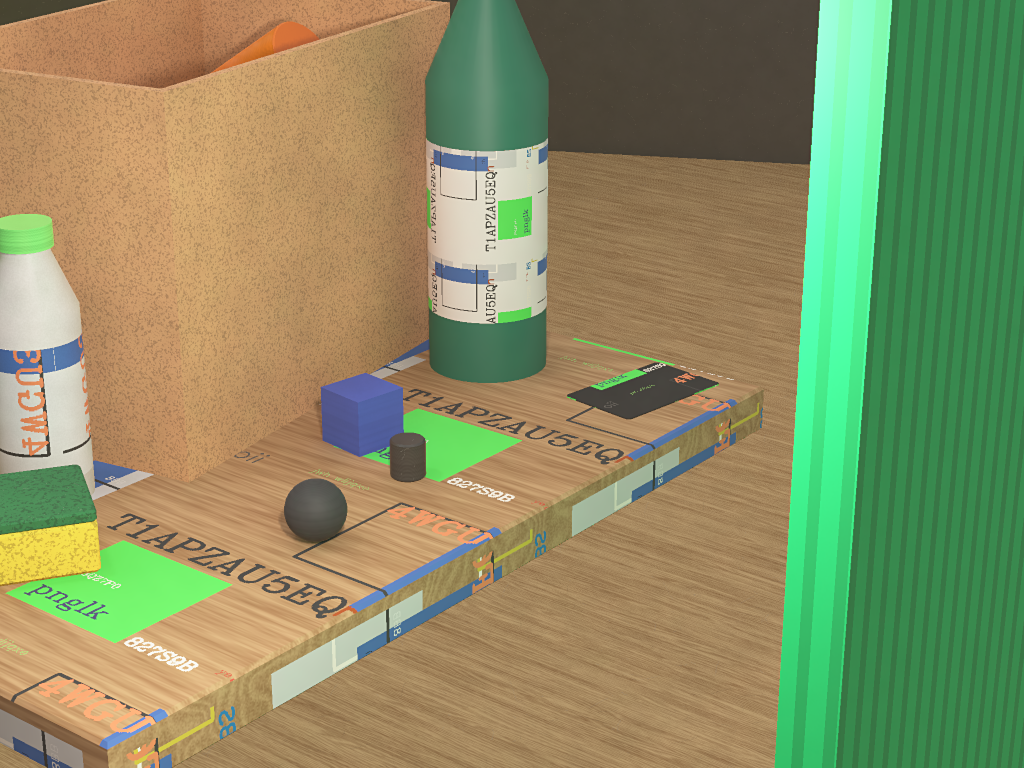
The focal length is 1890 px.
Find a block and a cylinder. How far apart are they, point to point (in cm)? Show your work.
Block: pixel (361, 413), depth ≈ 108.0 cm
Cylinder: pixel (407, 457), depth ≈ 104.8 cm
Difference in the image plane ≈ 3.7 cm
Depth difference = 108.0 − 104.8 = 3.2 cm
Distance = √(difference in the image plane² + depth difference²) = √(3.7² + 3.2²) = 4.9 cm
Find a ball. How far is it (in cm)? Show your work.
Location: (315, 510)
Edges: (315, 478), (315, 541)
Span in pixels = 541 − 478 = 63 px
Physical span ≈ 3.2 cm
Depth = focal length × physical span / span in pixels = 1890 × 3.2 / 63 = 96.0 cm
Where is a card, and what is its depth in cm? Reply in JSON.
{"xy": [642, 390], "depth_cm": 118.4}
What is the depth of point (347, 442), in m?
1.09
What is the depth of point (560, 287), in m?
3.62
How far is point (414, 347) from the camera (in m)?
1.26
